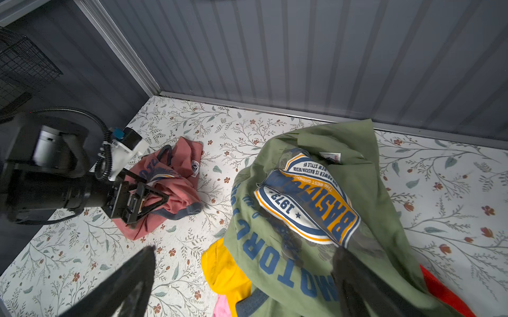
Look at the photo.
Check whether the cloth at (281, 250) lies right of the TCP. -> yes
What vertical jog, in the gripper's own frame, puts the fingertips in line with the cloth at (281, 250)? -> 105 mm down
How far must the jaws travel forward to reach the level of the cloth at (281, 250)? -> 81 mm
